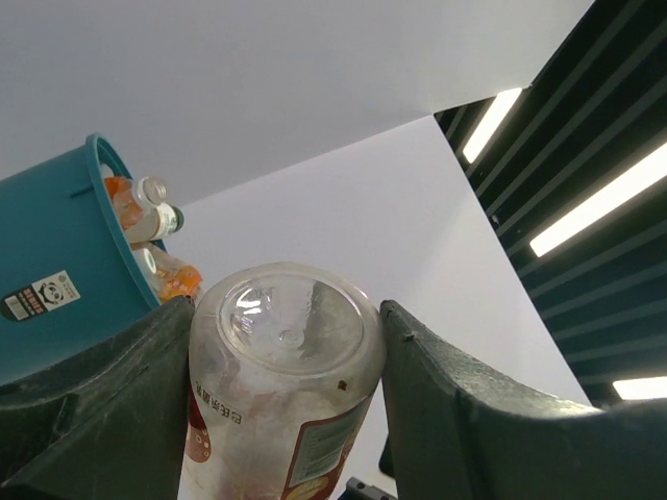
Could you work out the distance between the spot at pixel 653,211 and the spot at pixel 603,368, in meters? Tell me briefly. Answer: roughly 1.11 m
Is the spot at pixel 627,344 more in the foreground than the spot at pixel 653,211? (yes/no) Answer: no
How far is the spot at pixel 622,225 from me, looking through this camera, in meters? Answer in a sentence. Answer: I'd estimate 2.44 m.
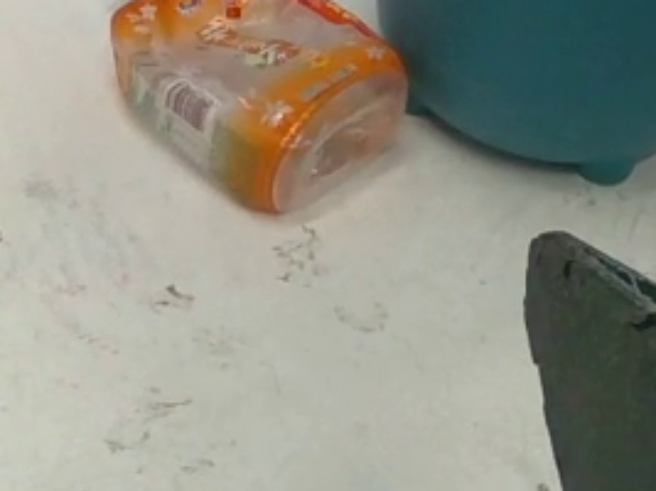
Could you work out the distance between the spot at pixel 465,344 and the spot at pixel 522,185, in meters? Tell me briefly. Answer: roughly 0.12 m
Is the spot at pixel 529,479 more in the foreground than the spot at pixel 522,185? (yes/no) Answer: yes
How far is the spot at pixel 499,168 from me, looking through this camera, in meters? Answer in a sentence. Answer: I'd estimate 0.60 m.
